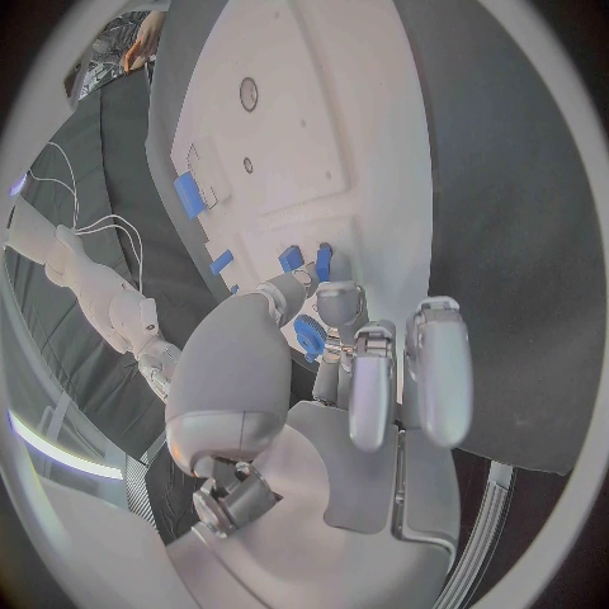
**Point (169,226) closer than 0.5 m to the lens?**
no

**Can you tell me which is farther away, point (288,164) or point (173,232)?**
That would be point (173,232).

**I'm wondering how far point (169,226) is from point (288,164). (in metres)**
1.104 m

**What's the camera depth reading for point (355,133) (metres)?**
That's 0.076 m.

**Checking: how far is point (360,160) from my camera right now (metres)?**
0.084 m from the camera.

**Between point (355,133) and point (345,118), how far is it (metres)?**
Straight line: 0.009 m.

